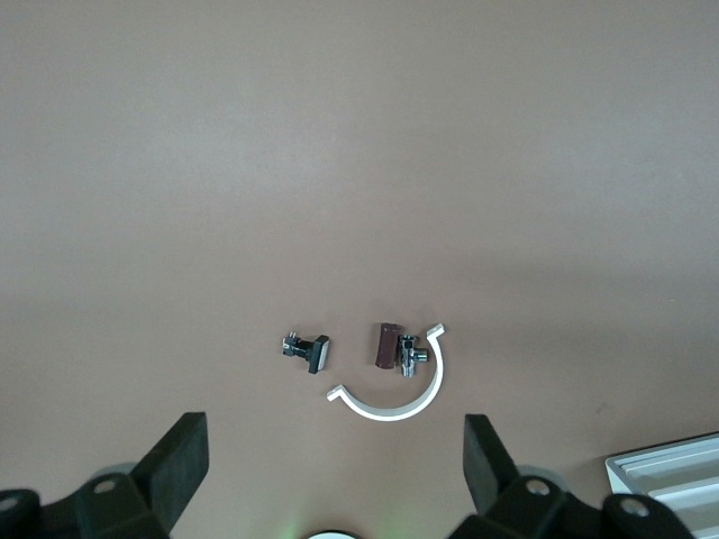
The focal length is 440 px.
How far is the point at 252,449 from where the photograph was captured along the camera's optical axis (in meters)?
0.681

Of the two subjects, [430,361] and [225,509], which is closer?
[430,361]

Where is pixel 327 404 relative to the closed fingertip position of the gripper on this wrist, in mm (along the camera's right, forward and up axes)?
(-44, 498, -136)

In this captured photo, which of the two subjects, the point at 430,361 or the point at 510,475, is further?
the point at 430,361

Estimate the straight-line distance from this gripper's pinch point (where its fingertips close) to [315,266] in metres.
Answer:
0.473

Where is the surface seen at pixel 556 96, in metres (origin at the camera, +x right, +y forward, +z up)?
(0.256, 0.572, 0.236)

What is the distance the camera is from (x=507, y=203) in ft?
1.963

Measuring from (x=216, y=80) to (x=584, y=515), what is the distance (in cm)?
64.1

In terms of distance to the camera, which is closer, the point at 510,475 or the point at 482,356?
the point at 510,475

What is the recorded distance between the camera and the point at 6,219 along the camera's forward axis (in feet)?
2.106

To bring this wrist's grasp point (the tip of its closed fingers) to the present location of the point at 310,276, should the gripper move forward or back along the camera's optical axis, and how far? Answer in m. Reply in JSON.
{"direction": "forward", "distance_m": 0.467}

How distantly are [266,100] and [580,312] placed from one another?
1.740 ft

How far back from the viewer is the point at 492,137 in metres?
0.585

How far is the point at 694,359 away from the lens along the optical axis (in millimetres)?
620

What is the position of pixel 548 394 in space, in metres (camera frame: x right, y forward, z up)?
(0.274, 0.640, -0.178)

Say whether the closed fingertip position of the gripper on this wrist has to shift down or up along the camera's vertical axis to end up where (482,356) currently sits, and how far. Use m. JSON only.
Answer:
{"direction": "down", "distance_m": 0.058}

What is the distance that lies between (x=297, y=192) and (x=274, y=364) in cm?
25.8

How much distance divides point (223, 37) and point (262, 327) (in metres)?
0.406

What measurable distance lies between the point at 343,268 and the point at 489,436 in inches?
19.70

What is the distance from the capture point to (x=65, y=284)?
25.75 inches

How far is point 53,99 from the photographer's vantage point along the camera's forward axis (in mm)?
610

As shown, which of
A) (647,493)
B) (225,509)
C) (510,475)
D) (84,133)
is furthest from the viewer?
(225,509)

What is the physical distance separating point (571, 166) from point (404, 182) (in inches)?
8.87

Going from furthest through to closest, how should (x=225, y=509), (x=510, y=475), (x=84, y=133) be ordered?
(x=225, y=509) > (x=84, y=133) > (x=510, y=475)

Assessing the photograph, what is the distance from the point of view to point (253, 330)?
2.131 feet

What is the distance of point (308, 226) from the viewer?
61.9cm

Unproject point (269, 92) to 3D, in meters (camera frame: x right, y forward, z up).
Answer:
(-0.128, 0.592, 0.248)
